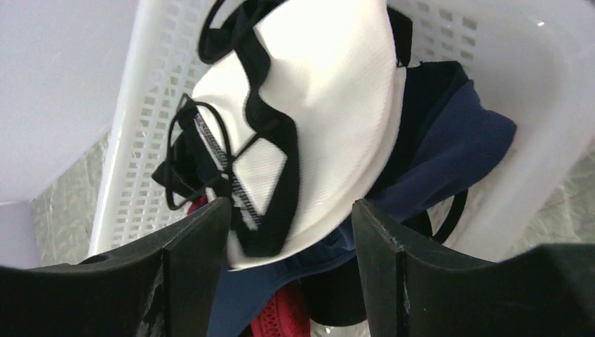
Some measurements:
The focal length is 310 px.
range to the white basket @ (519,41) from gripper tips: 11.3 cm
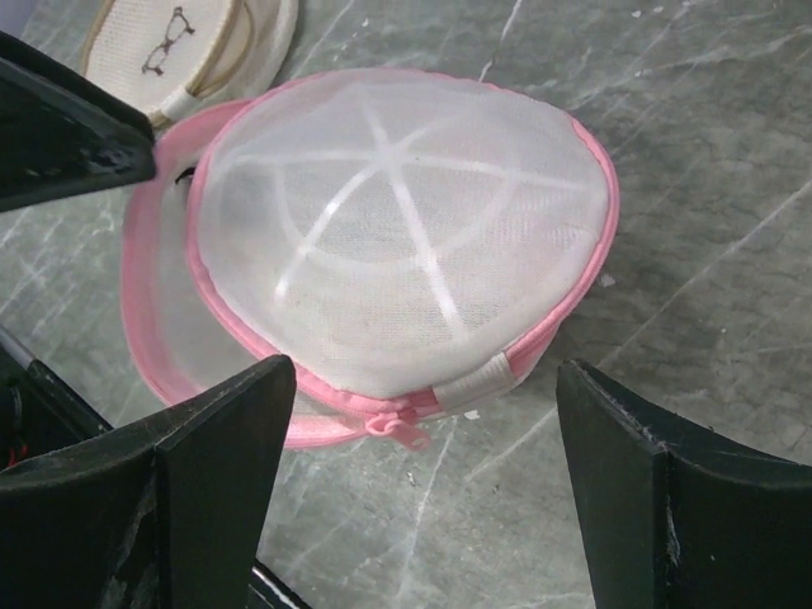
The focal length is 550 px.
range to the laundry bag @ (371,231) from gripper tips: 5.6 cm
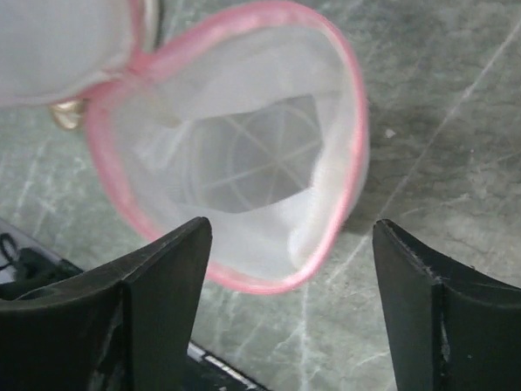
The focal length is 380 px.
range to the bag @ (233,129) from gripper tips: 20.5 cm
